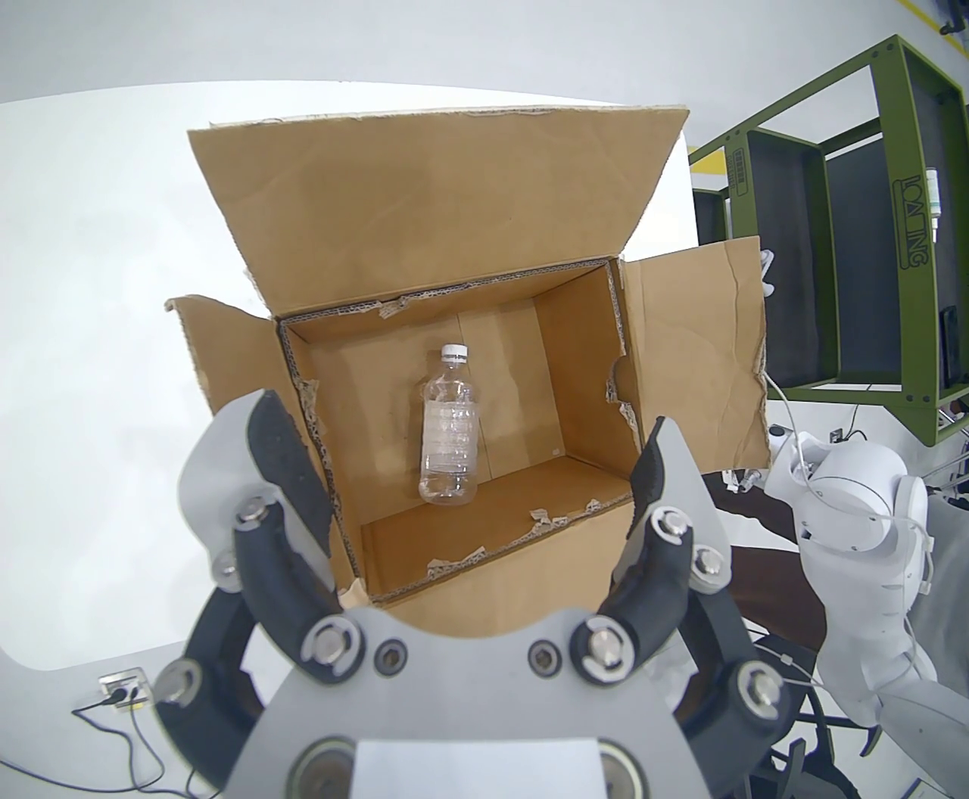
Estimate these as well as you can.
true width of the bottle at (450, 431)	2.5 inches
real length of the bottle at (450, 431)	7.0 inches
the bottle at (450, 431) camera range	15.0 inches
